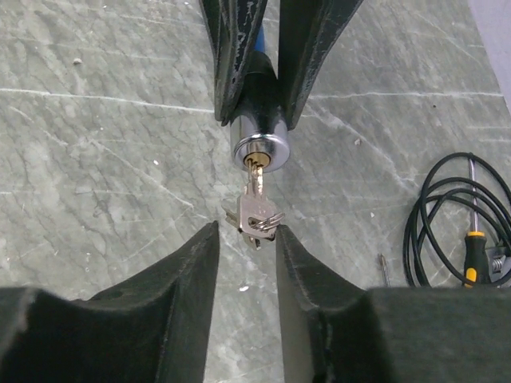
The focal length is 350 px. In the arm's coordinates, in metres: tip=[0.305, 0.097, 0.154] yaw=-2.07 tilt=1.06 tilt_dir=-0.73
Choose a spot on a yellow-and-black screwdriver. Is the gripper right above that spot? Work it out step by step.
Yellow-and-black screwdriver: pixel (477, 273)
Where the gripper would land: (246, 233)
Offset right in the picture ≈ 0.314 m
Offset up in the picture ≈ -0.039 m
Picture right, in the arm's axes = (cos(yaw), sin(yaw)) = (cos(-2.07), sin(-2.07)) = (-0.479, -0.878)
Picture up, in the arm's axes = (-sin(yaw), cos(yaw)) = (0.878, -0.479)
Move = offset right · picture right + offset up · picture up = 0.314 · (-0.479, -0.878) + (-0.039) · (0.878, -0.479) = (-0.185, -0.257) m
Goal = tip + move = (0.305, 0.097) + (-0.185, -0.257) = (0.120, -0.160) m
Distance to move = √((-0.185)² + (-0.257)²) = 0.317 m
Lined up (within 0.02 m)? 0.317 ≥ 0.02, so no
